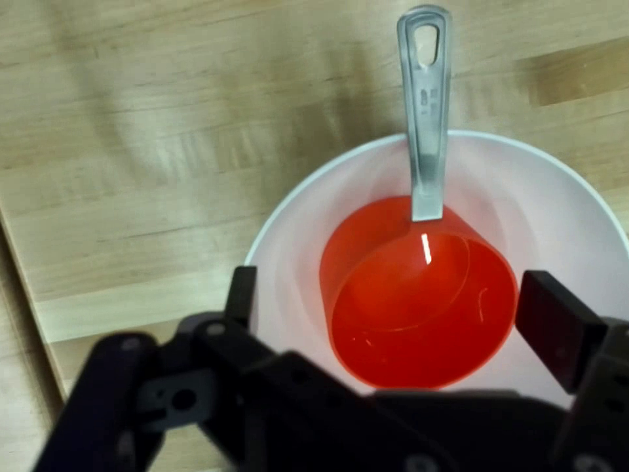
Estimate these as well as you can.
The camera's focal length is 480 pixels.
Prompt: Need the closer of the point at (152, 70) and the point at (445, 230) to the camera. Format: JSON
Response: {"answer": "point at (445, 230)"}

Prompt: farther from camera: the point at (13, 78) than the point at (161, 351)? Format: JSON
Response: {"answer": true}

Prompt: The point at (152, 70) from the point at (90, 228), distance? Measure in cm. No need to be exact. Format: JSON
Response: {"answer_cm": 10}

